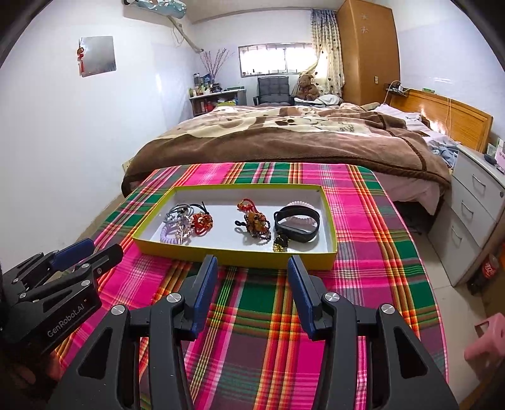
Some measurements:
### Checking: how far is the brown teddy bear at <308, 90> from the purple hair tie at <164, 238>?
279.7 cm.

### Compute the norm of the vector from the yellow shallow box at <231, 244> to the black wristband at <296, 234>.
9.0 cm.

